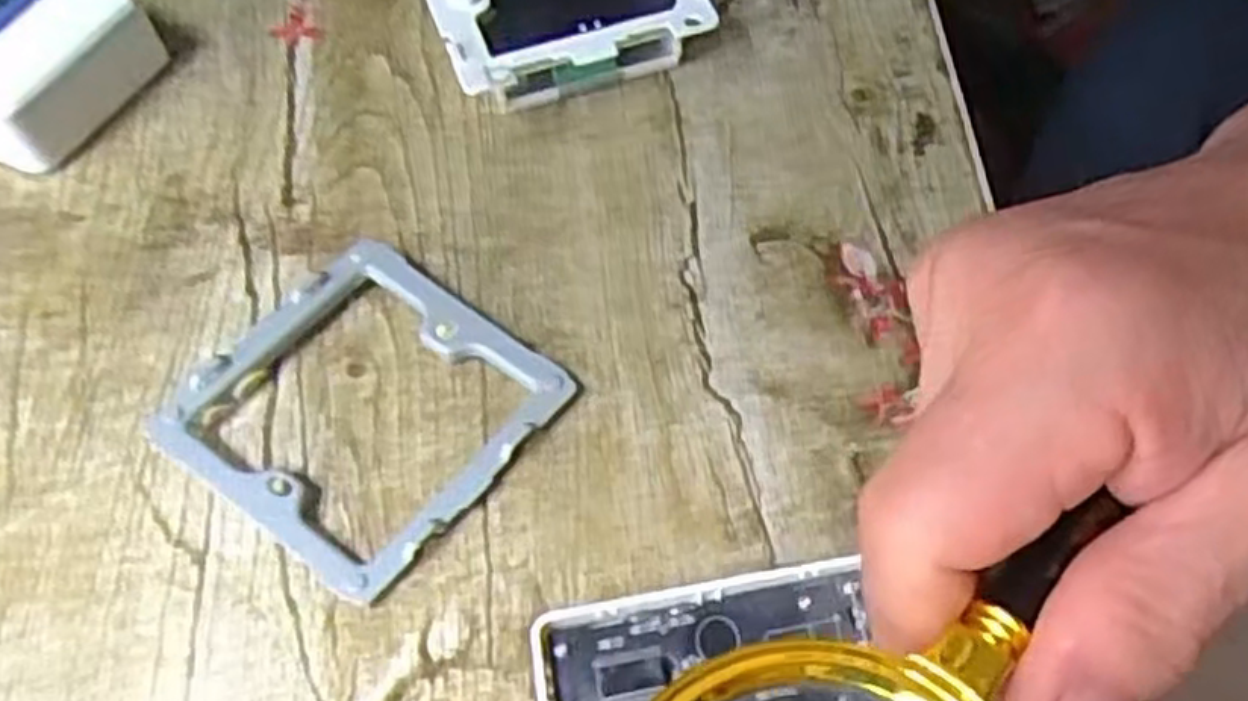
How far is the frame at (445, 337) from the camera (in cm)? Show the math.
Edges: (471, 304), (262, 531)
Real span ≈ 8.5 cm
Span in the image = √((471 - 262)² + (531 - 304)²) = 309 px
Focal length ≈ 1050 px
Depth = focal length · real span / span in the image = 1050 · 8.5 / 309 = 28.9 cm
